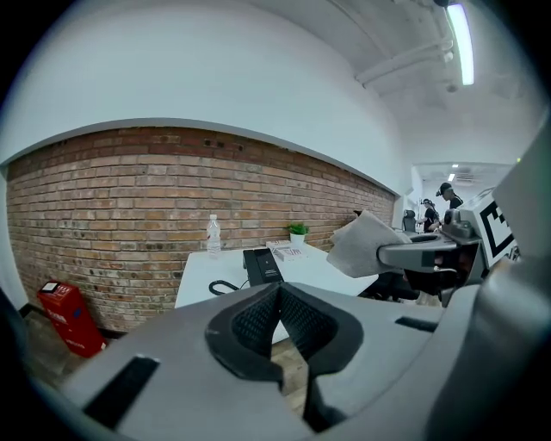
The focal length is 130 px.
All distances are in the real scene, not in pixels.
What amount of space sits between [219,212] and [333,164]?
0.976m

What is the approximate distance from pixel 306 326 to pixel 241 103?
0.861 m

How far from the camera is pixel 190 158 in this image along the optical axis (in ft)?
1.962

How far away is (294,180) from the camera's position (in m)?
0.923

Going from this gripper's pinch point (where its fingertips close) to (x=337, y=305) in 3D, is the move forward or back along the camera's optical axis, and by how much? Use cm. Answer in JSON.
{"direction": "back", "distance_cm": 4.3}

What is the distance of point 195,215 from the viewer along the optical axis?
0.652 m

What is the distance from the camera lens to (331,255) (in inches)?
8.23

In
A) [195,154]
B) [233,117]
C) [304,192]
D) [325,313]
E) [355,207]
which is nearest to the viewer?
[325,313]

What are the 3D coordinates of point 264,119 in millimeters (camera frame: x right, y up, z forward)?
(-67, 561, 616)

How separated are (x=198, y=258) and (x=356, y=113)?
1868 mm

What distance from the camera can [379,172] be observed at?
1329 millimetres

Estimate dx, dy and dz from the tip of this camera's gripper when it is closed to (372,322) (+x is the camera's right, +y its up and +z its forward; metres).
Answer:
(0.039, 0.003, -0.065)

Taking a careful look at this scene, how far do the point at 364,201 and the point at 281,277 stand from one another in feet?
5.093

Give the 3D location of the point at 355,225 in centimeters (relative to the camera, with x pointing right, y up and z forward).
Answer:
(11.8, -0.8, 17.6)

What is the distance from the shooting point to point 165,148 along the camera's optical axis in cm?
52.3

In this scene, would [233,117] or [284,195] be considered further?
[284,195]

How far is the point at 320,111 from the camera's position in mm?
789

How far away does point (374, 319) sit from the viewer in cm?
4.7

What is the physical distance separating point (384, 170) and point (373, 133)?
0.535m

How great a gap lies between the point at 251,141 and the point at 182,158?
1.389 ft

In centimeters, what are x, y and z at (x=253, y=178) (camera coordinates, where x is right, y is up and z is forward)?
(-14.4, 25.7, 78.1)

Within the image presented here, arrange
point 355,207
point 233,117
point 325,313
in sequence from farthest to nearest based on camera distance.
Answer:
point 355,207 > point 233,117 > point 325,313

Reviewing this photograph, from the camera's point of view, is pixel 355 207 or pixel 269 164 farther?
pixel 355 207

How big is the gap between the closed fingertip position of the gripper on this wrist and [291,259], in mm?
589

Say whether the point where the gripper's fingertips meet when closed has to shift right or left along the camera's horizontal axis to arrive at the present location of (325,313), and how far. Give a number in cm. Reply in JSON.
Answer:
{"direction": "right", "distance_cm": 1.8}

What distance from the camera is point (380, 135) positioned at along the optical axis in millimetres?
1307
